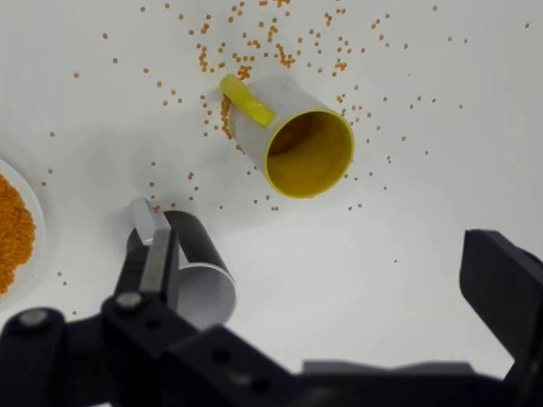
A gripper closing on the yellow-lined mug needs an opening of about 2.9 inches.
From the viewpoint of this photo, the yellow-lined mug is 19.7 inches away.
